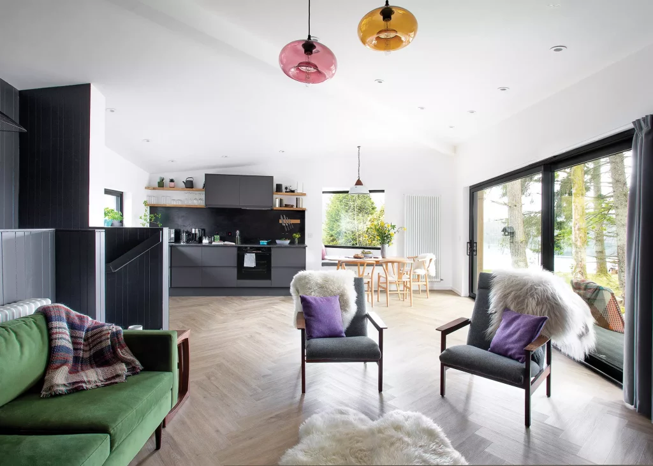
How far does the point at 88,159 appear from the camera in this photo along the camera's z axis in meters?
3.79

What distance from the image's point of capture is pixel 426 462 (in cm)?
151

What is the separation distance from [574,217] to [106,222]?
5791 millimetres

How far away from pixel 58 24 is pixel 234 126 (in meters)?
2.57

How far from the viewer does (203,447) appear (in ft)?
7.00

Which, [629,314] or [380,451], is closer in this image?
[380,451]

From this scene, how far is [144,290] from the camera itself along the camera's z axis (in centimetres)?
381

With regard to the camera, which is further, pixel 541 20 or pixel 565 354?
pixel 565 354

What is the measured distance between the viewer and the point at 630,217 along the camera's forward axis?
266 cm

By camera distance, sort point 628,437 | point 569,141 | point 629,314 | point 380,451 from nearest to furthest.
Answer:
point 380,451 < point 628,437 < point 629,314 < point 569,141

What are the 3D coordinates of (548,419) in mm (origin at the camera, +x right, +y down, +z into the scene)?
(1567, 1313, 2445)

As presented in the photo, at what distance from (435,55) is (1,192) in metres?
4.55

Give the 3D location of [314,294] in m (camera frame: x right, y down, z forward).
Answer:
(-0.12, 0.58, 3.29)

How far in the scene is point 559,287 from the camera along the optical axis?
280 centimetres

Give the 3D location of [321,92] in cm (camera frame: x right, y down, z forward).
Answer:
(-6, -175, 433)

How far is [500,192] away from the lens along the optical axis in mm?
5430

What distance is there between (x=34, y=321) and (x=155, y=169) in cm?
569

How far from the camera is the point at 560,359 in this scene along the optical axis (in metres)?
3.63

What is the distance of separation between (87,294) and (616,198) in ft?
15.8

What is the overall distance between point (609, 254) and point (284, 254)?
500 centimetres

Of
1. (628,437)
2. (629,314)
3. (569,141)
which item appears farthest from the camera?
(569,141)

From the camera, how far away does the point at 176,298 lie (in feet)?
21.3
